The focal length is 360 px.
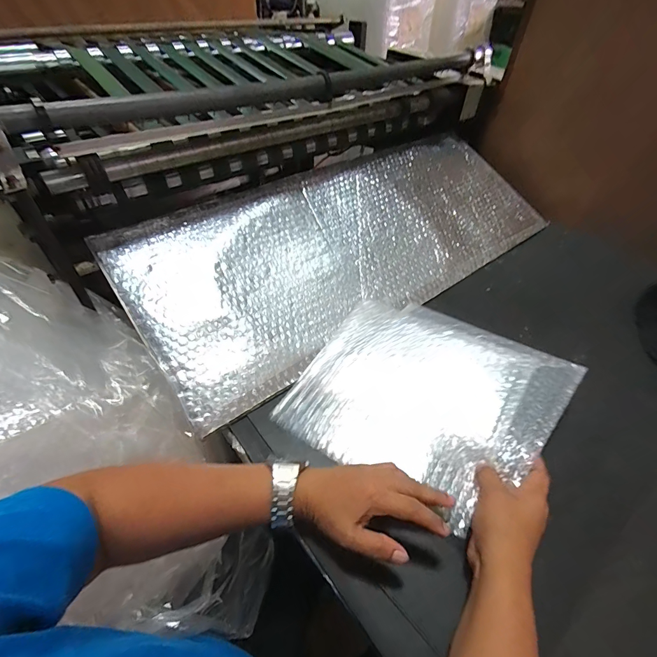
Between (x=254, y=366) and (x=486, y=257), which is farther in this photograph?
(x=486, y=257)

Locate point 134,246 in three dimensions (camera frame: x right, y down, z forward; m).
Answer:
(-0.277, -0.118, 0.515)

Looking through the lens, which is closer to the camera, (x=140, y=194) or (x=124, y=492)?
(x=124, y=492)

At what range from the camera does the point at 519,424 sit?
0.404 metres

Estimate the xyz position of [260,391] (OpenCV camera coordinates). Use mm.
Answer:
(-89, 83, 470)

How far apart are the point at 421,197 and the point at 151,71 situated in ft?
2.123

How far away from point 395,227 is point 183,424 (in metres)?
0.483

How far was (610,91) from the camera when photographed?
664 millimetres

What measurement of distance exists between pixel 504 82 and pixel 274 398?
32.10 inches

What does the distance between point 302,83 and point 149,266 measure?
1.223 feet

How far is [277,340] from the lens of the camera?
0.502m

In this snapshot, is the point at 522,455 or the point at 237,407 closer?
the point at 522,455

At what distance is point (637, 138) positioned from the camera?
0.657m

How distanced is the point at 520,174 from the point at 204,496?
0.872 m

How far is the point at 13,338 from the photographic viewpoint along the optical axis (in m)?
0.444

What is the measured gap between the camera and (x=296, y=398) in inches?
18.46

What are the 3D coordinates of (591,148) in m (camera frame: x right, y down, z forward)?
(0.516, -0.353, 0.706)

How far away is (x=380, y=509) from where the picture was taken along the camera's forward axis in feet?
1.074

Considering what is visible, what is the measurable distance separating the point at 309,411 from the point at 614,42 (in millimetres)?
823

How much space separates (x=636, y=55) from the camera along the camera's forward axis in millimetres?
623

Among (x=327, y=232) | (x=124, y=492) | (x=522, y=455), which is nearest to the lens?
(x=124, y=492)

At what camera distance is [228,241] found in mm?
558

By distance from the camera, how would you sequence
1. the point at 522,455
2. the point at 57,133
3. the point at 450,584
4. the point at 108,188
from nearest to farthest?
the point at 450,584
the point at 522,455
the point at 57,133
the point at 108,188
